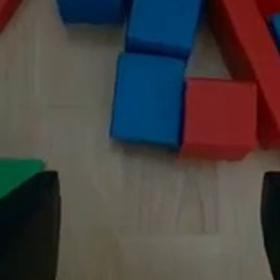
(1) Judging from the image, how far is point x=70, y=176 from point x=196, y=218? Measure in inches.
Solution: About 2.3 inches.
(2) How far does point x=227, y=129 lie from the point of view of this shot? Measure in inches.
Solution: About 8.6 inches.
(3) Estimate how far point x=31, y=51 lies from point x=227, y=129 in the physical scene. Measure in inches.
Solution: About 4.0 inches.
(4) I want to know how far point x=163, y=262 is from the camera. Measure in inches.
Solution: About 9.3 inches.
